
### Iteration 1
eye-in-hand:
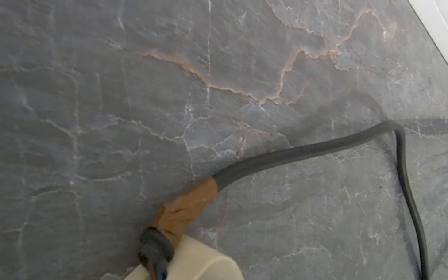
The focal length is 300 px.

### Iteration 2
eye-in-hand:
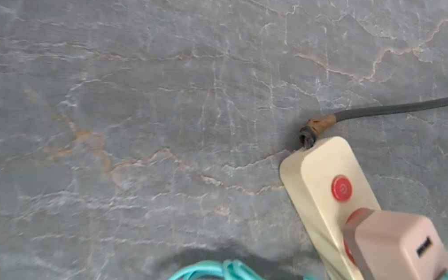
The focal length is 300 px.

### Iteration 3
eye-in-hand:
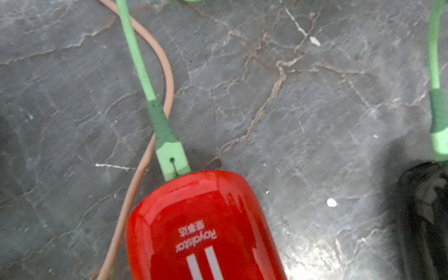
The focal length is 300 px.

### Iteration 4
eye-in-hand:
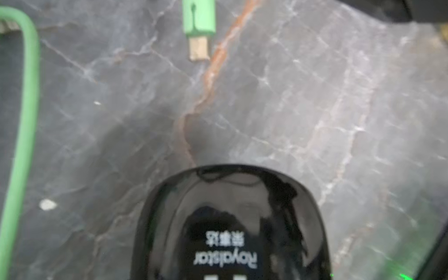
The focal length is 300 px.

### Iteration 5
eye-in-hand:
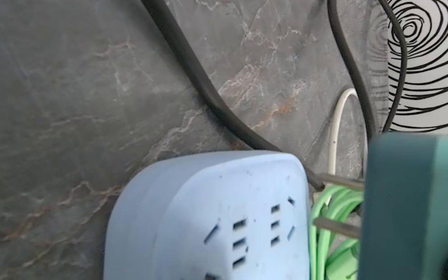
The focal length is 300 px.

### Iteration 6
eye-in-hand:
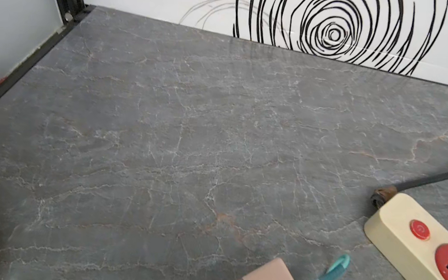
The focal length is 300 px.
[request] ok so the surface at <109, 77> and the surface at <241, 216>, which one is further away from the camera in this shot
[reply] surface at <109, 77>
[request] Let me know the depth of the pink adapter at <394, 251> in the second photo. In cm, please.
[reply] 15.3
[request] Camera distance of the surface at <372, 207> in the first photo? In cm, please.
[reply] 24.0
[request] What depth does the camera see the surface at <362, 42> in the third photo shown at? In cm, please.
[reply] 15.5
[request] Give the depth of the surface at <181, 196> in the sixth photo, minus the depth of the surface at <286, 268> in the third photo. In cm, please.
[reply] 13.7
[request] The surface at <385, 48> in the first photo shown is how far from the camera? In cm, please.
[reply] 25.8
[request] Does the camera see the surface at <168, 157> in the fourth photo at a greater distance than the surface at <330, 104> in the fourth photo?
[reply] No.
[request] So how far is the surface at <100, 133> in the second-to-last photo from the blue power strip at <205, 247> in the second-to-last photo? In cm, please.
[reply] 4.9
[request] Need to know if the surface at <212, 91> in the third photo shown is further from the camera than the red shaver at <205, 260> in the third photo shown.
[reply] Yes.
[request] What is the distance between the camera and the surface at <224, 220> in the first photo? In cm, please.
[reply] 14.0
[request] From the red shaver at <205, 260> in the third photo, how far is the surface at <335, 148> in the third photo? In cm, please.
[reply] 8.3
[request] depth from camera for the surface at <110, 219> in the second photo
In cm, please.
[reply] 18.2
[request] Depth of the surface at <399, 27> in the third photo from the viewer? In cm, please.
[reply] 15.8
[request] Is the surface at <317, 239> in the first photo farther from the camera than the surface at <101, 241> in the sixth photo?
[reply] No.
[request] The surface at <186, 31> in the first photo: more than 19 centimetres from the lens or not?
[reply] No.
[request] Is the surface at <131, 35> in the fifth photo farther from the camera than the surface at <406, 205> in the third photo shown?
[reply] No.
